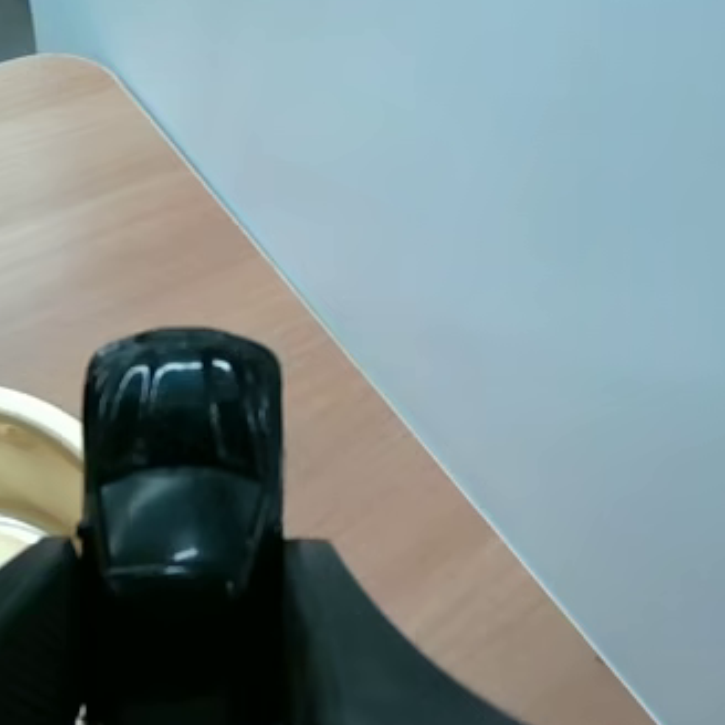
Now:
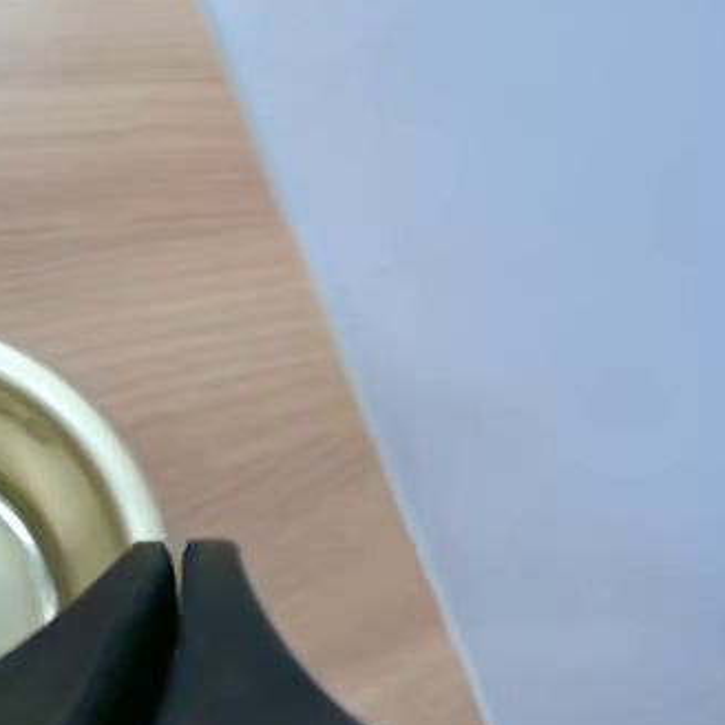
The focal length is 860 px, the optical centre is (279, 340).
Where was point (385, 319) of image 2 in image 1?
[349, 286]
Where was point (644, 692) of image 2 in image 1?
[636, 490]
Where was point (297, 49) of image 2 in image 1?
[216, 112]
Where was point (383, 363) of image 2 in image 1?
[364, 325]
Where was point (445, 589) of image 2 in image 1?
[484, 498]
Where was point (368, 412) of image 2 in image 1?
[372, 374]
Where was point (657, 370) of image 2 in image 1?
[506, 200]
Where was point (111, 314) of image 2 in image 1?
hidden
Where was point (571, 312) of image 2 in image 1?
[442, 194]
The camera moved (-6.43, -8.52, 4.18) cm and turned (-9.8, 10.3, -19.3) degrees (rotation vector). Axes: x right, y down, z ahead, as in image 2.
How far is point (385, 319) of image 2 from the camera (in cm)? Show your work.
Same point in image 1: (349, 286)
Lens distortion: small
With the camera's turn undone = (349, 286) rotated by (9.8, -10.3, 19.3) degrees = (236, 139)
Disparity in y = 139 - 319 = -180 px
Pixels from centre = 139 - 340 = -201 px
Depth = (focal length × move down - pixels from centre × move ahead) / disparity = (860 × (-8.52) - (-201) × 4.18) / (-180) = (-7327.2 - (-840.18)) / (-180) = -6487.02 / (-180) = 36.0 cm
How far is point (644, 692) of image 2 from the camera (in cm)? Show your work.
Same point in image 1: (636, 490)
Lens distortion: small
With the camera's turn undone = (636, 490) rotated by (9.8, -10.3, 19.3) degrees = (422, 416)
Disparity in y = 416 - 692 = -276 px
Pixels from centre = 416 - 340 = 76 px
Depth = (focal length × move down - pixels from centre × move ahead) / disparity = (860 × (-8.52) - 76 × 4.18) / (-276) = (-7327.2 - 317.68) / (-276) = -7644.88 / (-276) = 27.7 cm
